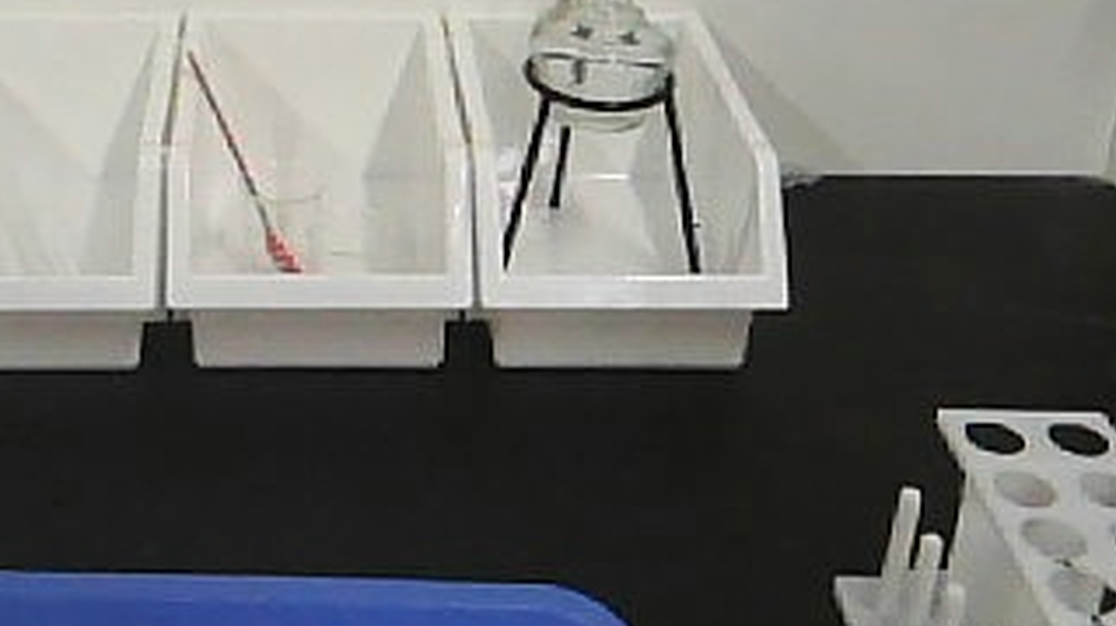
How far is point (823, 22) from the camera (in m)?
1.045
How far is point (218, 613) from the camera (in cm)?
70.9
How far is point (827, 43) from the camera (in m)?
1.052
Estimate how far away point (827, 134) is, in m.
1.078
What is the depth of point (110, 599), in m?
0.712
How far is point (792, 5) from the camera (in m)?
1.040
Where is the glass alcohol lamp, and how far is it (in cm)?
(596, 50), 93.7 cm
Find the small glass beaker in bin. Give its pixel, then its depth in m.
(292, 218), 1.015 m
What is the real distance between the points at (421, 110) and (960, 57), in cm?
33.4
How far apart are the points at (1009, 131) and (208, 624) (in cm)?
64.3
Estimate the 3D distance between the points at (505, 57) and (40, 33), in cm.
28.1
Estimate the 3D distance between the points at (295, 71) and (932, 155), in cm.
41.0
